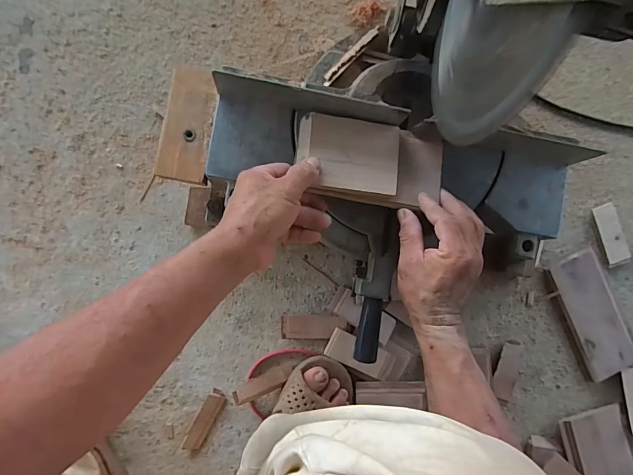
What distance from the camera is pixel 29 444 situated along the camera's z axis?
23.3 centimetres

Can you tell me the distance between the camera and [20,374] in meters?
0.242

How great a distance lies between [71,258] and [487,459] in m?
0.557

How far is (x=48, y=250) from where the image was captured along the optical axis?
0.537 m

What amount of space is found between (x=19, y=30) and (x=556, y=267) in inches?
33.59

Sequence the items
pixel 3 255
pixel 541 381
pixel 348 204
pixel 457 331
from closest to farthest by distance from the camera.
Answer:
pixel 457 331
pixel 348 204
pixel 3 255
pixel 541 381

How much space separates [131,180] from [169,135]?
0.136 metres

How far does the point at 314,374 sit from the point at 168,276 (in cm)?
30.0

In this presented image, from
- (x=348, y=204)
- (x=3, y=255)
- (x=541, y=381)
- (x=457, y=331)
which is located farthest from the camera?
(x=541, y=381)

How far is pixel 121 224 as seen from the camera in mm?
547

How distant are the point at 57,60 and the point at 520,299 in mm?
767

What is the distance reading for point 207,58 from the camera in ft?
1.839

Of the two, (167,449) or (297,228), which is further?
(167,449)

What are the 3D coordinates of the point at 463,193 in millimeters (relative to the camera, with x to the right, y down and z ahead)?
(185, -56, 482)

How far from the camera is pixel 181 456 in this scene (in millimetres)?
545

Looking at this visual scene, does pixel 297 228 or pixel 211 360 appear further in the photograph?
pixel 211 360

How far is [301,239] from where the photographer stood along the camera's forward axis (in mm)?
444

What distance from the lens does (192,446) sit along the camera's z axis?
0.542m

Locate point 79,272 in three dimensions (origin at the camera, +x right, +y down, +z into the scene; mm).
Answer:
(-331, 49, 541)

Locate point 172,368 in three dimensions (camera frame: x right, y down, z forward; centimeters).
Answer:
(-20.4, 18.5, 54.5)

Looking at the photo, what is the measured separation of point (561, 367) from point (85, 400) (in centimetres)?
65.0

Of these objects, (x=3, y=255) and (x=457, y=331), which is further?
(x=3, y=255)

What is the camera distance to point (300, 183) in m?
0.384
